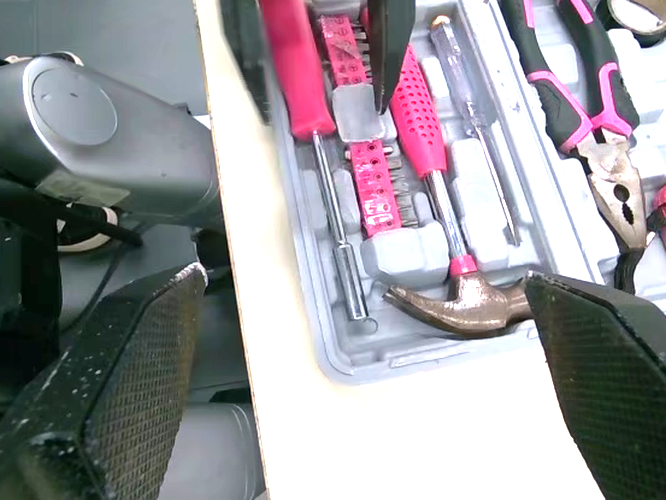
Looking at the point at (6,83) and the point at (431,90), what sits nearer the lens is the point at (431,90).
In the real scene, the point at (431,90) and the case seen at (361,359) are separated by 0.144 meters, point to point.
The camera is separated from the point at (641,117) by 0.244 meters.
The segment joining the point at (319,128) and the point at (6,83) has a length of 0.216 meters.
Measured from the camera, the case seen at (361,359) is 0.203 meters away.
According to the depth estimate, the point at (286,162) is 0.226 meters from the camera.
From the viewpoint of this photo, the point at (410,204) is 0.228 meters away.
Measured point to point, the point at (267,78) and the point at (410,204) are 0.092 meters apart.
